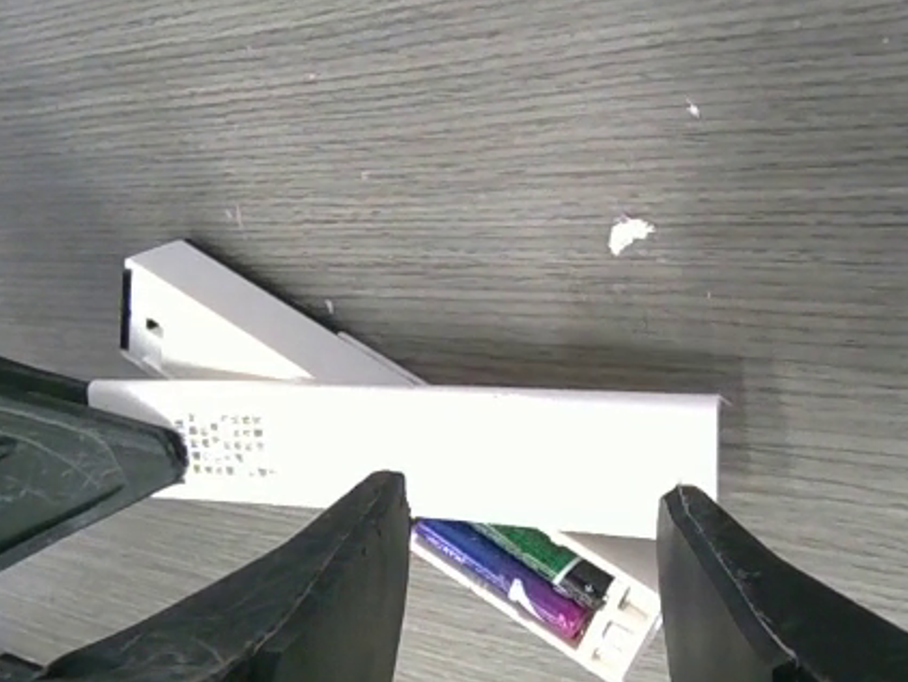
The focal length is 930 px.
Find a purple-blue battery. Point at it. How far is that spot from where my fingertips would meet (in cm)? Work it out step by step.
Where the fingertips would meet: pixel (530, 504), depth: about 14.9 cm
Purple-blue battery: pixel (452, 536), depth: about 20.3 cm
Ahead = object depth - fingertip depth = 20.3 - 14.9 = 5.4 cm
Right of the fingertips: about -1.8 cm
Down from the fingertips: about 1.3 cm
Straight-line distance = sqrt(ahead^2 + right^2 + down^2) = sqrt(5.4^2 + (-1.8)^2 + 1.3^2) = 5.8 cm
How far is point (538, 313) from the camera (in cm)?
19.8
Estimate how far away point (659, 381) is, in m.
0.191
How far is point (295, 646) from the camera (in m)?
0.084
